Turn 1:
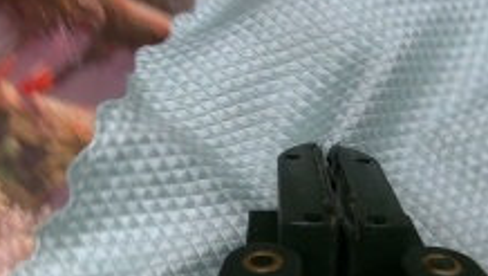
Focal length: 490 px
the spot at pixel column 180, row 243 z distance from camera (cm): 9.5
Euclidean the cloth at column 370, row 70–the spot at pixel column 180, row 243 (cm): 5.3
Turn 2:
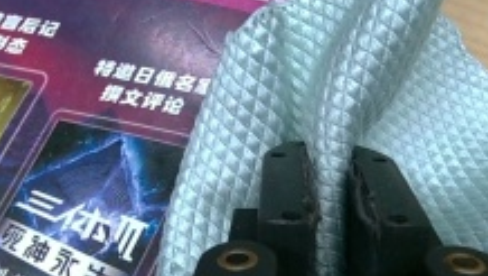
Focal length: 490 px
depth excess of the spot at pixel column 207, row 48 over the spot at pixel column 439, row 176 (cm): 3.5
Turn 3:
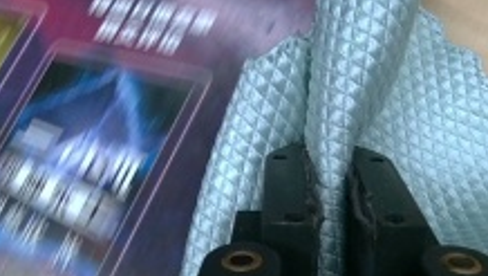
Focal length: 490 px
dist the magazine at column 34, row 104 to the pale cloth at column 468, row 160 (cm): 10.1
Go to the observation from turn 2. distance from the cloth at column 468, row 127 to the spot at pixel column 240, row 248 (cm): 6.0
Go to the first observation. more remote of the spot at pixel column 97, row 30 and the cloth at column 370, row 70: spot at pixel column 97, row 30
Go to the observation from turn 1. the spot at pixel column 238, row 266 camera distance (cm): 6.6
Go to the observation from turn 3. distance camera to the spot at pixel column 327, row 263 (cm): 8.8
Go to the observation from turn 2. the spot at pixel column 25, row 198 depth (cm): 11.9
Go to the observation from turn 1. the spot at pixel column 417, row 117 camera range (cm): 10.1
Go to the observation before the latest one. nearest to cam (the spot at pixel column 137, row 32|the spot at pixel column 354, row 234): spot at pixel column 354, row 234
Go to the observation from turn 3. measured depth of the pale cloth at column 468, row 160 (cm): 9.5
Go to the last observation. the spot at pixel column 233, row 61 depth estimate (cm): 11.9
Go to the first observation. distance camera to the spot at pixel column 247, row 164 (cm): 9.8
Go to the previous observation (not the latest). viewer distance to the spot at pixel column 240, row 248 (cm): 6.8
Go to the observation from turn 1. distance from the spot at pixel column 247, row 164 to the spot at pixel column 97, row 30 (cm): 8.1
